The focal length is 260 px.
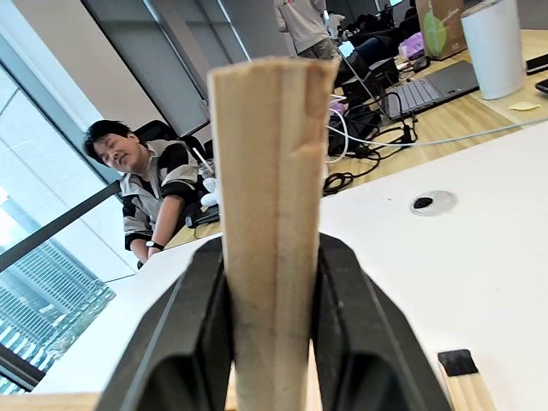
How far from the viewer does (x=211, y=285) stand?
0.065 metres

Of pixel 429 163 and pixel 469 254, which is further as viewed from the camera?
pixel 429 163

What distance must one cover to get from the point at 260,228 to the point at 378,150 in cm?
62.5

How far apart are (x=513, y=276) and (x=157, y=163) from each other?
44.37 inches

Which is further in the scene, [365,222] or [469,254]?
[365,222]

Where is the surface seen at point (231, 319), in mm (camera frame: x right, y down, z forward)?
(-12, 27, 72)

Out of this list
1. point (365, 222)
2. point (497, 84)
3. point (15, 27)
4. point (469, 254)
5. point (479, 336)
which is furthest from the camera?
point (15, 27)

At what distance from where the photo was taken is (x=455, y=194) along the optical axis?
356 millimetres

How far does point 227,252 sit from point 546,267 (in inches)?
11.81

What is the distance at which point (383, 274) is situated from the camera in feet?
1.015

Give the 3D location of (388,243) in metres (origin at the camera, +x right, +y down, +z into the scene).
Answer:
(0.153, 0.029, 0.346)

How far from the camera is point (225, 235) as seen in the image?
0.065 m

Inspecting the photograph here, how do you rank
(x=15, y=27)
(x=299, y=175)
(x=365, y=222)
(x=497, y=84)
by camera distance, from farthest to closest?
1. (x=15, y=27)
2. (x=497, y=84)
3. (x=365, y=222)
4. (x=299, y=175)

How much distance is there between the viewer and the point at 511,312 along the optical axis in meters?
0.213

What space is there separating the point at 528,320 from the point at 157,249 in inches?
38.55

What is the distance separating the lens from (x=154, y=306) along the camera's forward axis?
61 mm

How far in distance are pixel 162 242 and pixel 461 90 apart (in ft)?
3.314

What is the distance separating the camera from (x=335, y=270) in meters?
0.068

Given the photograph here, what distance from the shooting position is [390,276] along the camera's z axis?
30.2 cm

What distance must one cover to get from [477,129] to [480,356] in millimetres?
442

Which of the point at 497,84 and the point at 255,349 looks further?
the point at 497,84

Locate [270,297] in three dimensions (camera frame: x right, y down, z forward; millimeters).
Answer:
(-1, 20, 69)

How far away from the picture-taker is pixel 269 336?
0.073 metres
